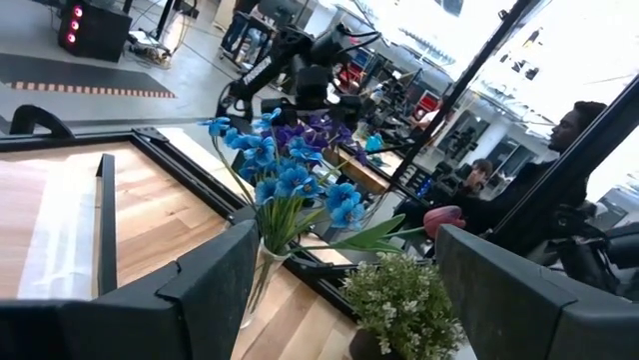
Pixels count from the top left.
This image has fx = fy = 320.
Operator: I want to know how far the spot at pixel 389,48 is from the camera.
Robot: 4.62 m.
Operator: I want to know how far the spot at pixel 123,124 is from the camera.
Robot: 2.48 m.
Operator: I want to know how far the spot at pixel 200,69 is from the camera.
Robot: 4.70 m.
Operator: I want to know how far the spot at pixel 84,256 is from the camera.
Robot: 0.28 m.
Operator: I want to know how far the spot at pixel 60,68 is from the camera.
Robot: 2.65 m.
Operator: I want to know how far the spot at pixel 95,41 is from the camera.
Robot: 3.03 m.
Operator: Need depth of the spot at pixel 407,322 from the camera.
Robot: 0.46 m.
